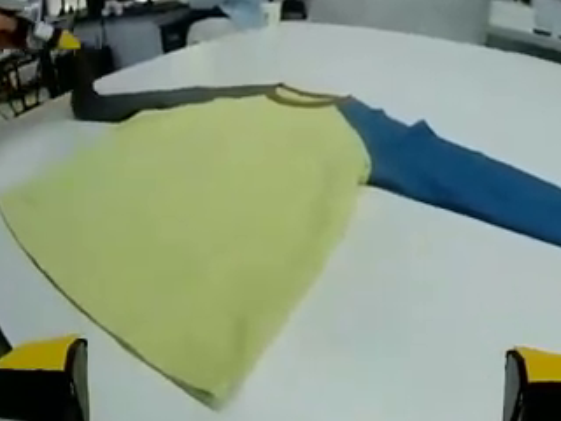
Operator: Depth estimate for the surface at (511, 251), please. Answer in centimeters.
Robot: 25.8 cm
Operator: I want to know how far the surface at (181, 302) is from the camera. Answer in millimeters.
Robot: 239 mm
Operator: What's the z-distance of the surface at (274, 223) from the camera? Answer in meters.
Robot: 0.303 m
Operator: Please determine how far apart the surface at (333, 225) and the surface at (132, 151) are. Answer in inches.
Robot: 10.6 in
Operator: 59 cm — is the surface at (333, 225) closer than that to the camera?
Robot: yes
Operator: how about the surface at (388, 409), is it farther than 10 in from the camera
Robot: no
